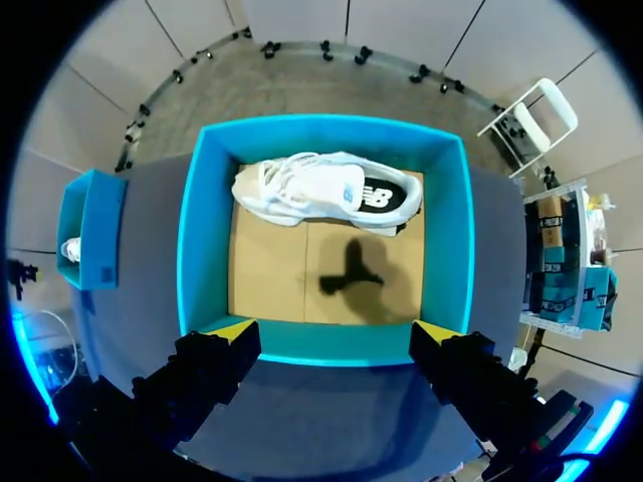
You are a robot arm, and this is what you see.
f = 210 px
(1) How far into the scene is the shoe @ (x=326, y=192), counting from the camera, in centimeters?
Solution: 27.3 centimeters
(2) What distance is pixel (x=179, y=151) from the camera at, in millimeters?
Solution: 1153 millimeters
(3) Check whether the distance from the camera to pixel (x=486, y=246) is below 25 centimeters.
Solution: No
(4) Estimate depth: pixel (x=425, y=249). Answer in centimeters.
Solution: 35.5 centimeters
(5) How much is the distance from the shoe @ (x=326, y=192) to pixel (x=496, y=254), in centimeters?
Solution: 39.1 centimeters
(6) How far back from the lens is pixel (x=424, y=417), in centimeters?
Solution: 34.3 centimeters
